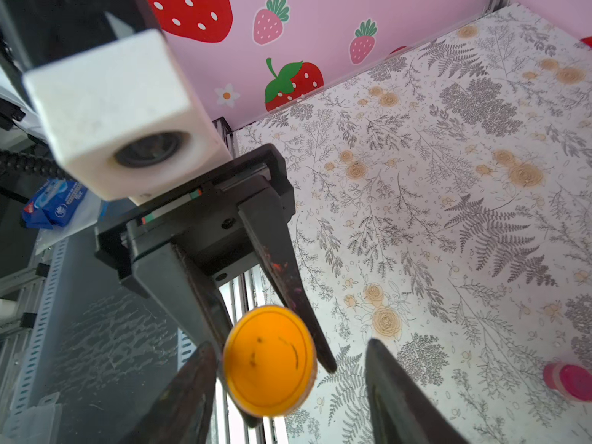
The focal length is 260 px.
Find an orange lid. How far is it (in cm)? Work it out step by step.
Pixel: (268, 357)
Endpoints: (224, 372), (314, 349)
Size in pixels = √((314 − 224)² + (372 − 349)²) = 93 px
Physical size ≈ 3.0 cm
Depth = focal length × physical size ÷ size in pixels = 260 × 3.0 ÷ 93 = 8.4 cm
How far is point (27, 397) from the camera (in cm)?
50.0
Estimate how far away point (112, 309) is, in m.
0.532
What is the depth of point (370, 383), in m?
0.073
